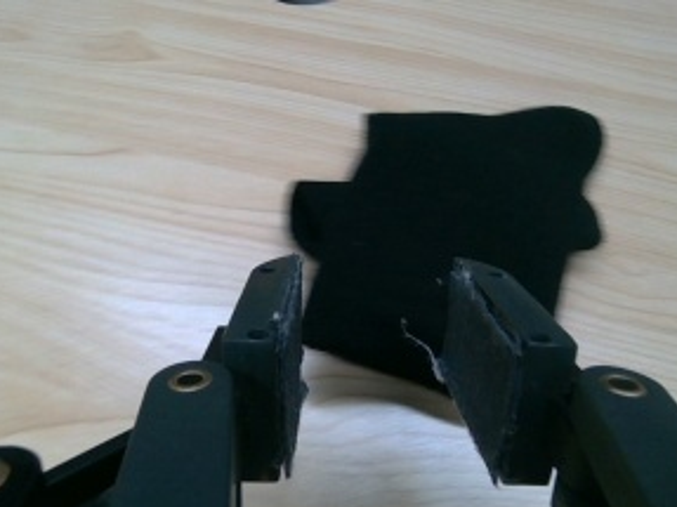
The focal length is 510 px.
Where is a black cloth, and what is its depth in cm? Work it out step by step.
Pixel: (465, 189)
Edge pixels: (313, 255), (593, 246)
Size in the image = sqrt((593 - 313)**2 + (255 - 246)**2) = 280 px
True size ~ 9.7 cm
Depth = focal length * true size / size in the image = 510 * 9.7 / 280 = 17.7 cm
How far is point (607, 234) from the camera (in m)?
0.181
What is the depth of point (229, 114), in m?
0.216
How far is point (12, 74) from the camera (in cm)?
23.2
